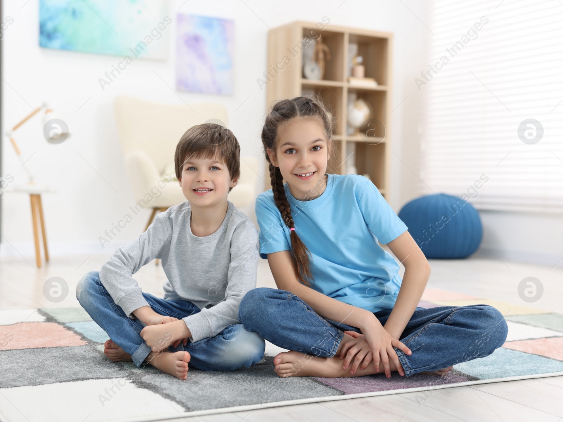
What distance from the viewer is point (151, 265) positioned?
3.00 metres

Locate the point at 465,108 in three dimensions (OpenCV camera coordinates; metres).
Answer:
(1.14, -0.64, 3.95)

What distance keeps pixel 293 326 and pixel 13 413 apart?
1.54 feet

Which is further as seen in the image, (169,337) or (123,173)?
(123,173)

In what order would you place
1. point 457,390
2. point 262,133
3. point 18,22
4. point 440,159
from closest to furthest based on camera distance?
point 457,390 < point 262,133 < point 18,22 < point 440,159

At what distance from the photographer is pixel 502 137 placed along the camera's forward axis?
3.68 meters

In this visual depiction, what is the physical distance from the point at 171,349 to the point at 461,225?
2.69 meters

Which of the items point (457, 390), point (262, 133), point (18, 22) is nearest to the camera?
point (457, 390)

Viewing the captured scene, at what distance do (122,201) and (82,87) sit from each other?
2.12 ft

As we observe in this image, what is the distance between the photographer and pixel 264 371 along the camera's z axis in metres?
1.21

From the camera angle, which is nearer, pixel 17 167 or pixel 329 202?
pixel 329 202

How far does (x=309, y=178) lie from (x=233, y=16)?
2817 millimetres

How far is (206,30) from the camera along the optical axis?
147 inches

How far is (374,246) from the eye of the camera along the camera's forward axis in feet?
4.18

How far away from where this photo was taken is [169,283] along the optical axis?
137 centimetres

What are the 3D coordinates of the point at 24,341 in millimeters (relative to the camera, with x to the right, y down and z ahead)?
(-562, 287, 1411)

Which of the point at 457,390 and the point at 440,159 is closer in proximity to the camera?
the point at 457,390

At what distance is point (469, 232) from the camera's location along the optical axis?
3594 mm

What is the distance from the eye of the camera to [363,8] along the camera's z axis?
14.0 feet

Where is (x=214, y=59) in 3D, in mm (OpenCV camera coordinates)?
(-395, -892, 3766)

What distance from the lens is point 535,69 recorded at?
3494 millimetres

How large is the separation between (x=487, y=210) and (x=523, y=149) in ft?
1.49

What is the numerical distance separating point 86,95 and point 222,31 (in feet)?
2.90
